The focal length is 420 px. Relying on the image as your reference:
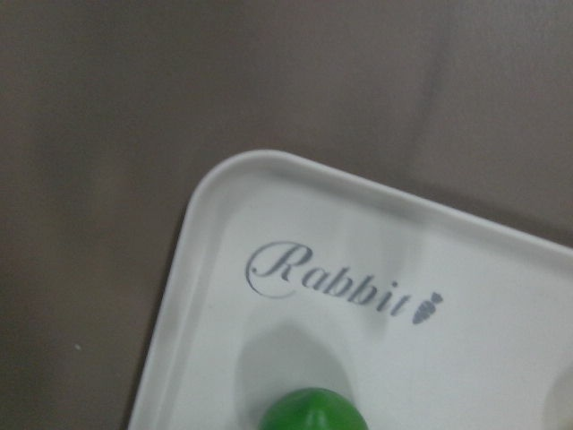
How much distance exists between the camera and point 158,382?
7.55 inches

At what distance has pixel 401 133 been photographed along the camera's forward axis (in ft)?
0.597

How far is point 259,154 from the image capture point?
6.75 inches

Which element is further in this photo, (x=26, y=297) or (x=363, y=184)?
(x=26, y=297)

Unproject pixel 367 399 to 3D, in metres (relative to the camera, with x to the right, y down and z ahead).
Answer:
(0.038, 0.085, 0.196)

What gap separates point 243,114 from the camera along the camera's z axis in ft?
0.598

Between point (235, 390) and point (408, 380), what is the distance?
3.19 inches

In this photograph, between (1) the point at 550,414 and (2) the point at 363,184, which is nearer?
(2) the point at 363,184

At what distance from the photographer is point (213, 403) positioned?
0.649 ft

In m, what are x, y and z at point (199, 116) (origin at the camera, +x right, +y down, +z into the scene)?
(-0.038, -0.044, 0.183)

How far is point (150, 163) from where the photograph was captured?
0.186m

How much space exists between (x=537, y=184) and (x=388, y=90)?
0.078 m

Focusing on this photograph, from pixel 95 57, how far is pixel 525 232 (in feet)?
0.671

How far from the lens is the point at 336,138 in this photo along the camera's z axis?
7.20 inches

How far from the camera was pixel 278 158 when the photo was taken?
0.172 meters

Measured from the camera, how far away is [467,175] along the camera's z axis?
7.23 inches

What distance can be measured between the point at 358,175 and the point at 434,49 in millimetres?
62

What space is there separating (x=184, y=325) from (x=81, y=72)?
0.121m

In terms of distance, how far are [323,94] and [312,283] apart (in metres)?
0.084

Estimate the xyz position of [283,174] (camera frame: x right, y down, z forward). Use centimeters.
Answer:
(-0.2, -1.9, 18.1)
